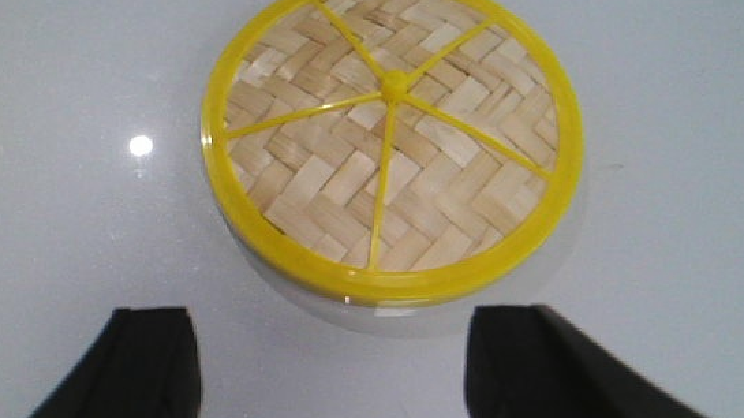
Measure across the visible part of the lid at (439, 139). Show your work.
True span ≈ 21.5 cm
Endpoints: (202, 139), (580, 139)
Apparent span = 580 - 202 = 378 px
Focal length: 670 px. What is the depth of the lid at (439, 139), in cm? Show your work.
Depth = focal length * true span / apparent span = 670 * 21.5 / 378 = 38.1 cm
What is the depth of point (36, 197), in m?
0.383
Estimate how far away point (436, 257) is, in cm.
34.7
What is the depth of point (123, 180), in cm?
39.0
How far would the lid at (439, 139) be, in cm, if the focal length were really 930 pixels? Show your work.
Depth = focal length * true span / apparent span = 930 * 21.5 / 378 = 52.9 cm
